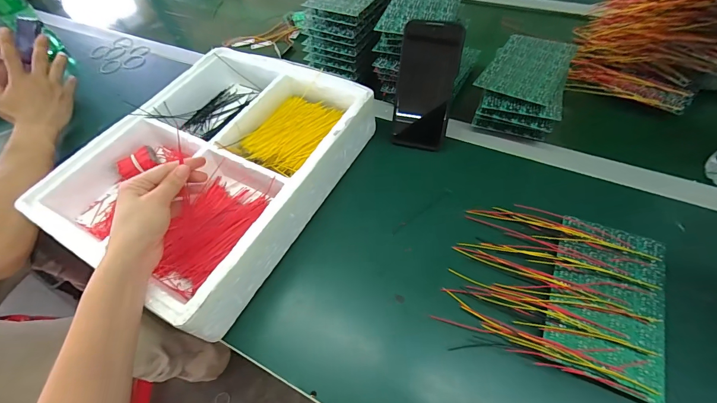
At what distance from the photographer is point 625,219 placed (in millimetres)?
430

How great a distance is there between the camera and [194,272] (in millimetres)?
397

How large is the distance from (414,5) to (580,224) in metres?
0.39

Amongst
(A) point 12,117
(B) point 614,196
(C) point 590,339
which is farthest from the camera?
(A) point 12,117

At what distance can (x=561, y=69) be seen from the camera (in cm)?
49.0

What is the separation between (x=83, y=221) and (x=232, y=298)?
286mm

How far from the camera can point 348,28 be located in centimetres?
52.8

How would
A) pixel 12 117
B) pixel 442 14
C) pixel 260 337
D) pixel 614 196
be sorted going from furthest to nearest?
pixel 12 117
pixel 442 14
pixel 614 196
pixel 260 337

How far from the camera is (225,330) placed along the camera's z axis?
0.37 m

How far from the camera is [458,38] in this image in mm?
428

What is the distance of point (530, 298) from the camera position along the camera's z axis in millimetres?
358

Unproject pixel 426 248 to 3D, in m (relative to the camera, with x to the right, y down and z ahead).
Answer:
(0.084, 0.059, 0.409)

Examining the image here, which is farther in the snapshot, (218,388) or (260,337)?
(218,388)

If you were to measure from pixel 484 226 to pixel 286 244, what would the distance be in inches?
9.91

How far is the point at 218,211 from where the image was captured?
440mm

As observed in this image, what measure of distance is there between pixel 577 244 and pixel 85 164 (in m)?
0.65

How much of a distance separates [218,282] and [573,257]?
0.39 metres

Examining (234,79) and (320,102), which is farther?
(234,79)

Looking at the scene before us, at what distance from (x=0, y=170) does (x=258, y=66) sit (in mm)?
404

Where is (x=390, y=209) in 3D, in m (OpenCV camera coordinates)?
(0.043, 0.011, 0.452)

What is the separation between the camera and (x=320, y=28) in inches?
21.43

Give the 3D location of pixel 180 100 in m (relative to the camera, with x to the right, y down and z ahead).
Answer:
(-0.293, -0.166, 0.545)

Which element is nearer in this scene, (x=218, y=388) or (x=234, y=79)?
(x=234, y=79)
